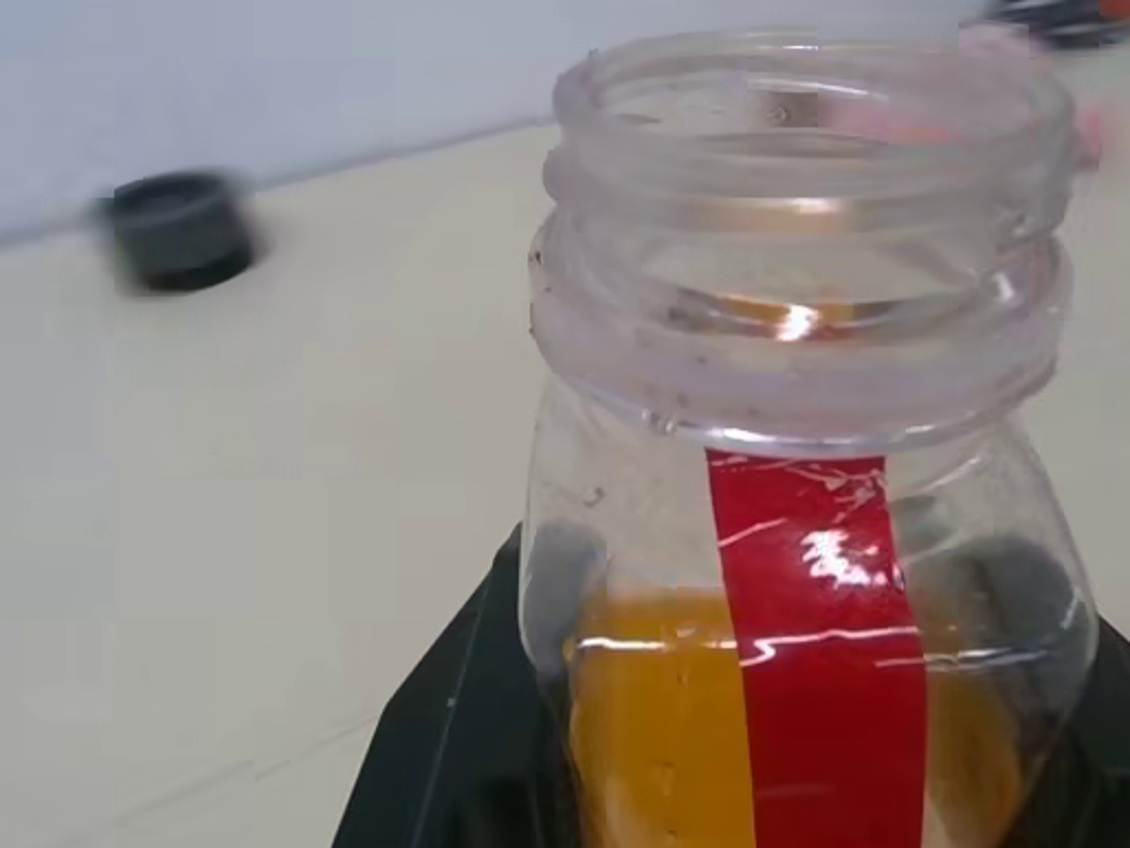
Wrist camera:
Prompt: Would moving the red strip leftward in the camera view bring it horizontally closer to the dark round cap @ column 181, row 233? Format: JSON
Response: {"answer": "yes"}

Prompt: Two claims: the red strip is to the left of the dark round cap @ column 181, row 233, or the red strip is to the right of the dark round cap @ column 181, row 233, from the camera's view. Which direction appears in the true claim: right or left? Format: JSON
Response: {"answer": "right"}

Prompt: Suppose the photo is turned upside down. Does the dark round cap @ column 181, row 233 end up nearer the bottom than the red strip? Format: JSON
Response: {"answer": "yes"}

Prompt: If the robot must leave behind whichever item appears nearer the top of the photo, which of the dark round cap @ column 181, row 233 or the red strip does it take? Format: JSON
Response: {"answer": "the red strip"}

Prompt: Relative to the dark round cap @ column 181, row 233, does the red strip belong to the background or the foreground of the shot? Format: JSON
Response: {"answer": "the foreground"}

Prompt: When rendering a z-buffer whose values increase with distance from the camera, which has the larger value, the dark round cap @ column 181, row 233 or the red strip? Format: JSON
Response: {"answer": "the dark round cap"}

